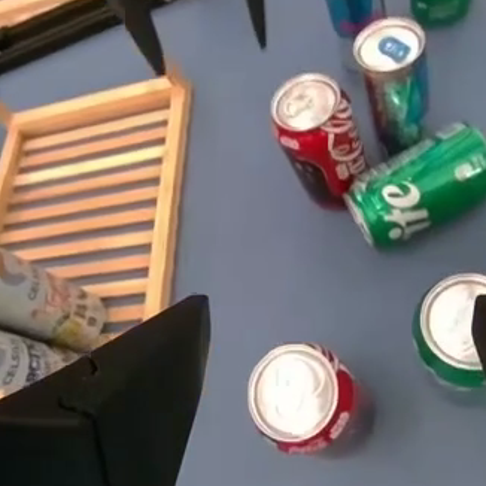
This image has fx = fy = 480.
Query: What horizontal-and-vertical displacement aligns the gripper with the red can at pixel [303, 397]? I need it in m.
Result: You'd go 0.007 m to the left and 0.130 m down.
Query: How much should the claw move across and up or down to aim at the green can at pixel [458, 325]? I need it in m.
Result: 0.081 m to the right and 0.088 m down in the gripper's frame.
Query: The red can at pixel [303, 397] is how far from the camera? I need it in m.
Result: It's about 0.279 m away.
